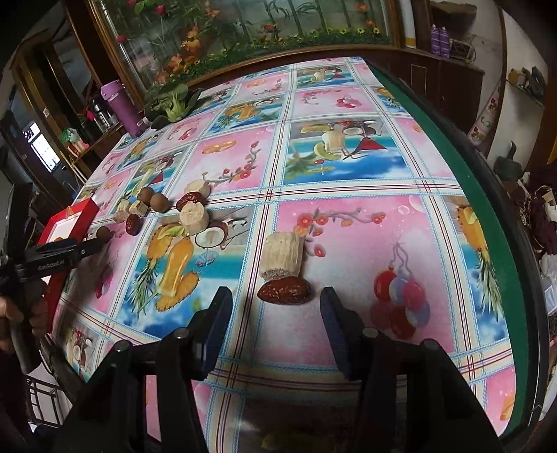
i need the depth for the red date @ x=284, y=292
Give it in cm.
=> 11.8 centimetres
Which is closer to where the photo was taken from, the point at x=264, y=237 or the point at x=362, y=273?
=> the point at x=362, y=273
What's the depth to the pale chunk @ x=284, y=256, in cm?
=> 12.1 centimetres
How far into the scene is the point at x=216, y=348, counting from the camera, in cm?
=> 8.1 centimetres
